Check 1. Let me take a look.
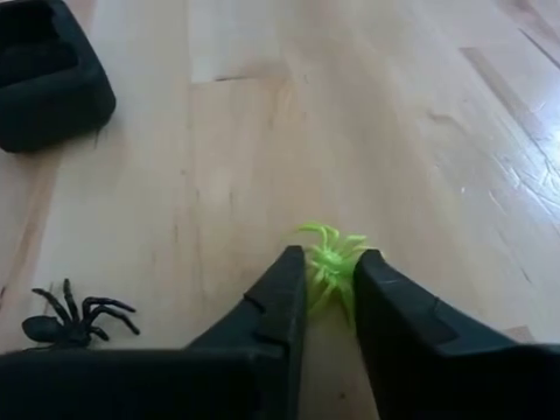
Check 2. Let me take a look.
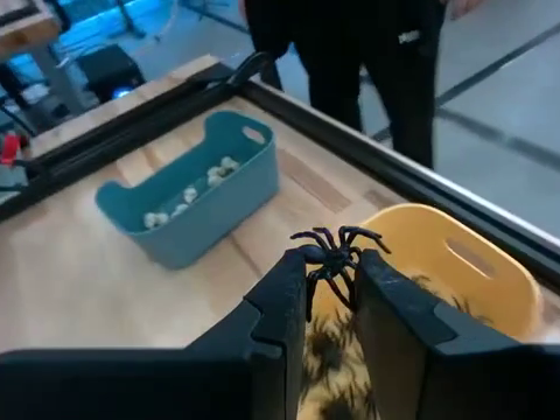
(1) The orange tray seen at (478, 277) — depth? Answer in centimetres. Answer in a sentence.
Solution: The orange tray seen at (478, 277) lies at roughly 22.1 cm from the camera.
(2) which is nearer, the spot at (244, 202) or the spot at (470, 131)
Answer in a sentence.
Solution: Of the spot at (244, 202) and the spot at (470, 131), the shallower in depth is the spot at (244, 202).
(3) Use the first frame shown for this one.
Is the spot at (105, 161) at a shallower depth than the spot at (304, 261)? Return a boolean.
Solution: false
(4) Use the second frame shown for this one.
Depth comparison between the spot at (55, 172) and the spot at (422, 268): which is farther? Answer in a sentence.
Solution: Between the spot at (55, 172) and the spot at (422, 268), the one lying at greater depth is the spot at (55, 172).
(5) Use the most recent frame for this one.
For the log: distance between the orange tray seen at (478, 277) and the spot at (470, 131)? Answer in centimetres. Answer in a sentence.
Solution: As the crow flies, the orange tray seen at (478, 277) to the spot at (470, 131) is 161.0 cm.
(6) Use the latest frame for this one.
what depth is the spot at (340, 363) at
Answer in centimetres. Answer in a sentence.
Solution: The spot at (340, 363) appears at a camera distance of 23.6 cm.
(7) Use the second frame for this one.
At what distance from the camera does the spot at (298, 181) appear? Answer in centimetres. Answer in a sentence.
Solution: From where the picture was taken, the spot at (298, 181) is about 38.0 cm away.
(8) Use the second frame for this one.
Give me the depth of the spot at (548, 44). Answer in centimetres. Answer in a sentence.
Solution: Measured from the camera, the spot at (548, 44) is 194.6 cm away.
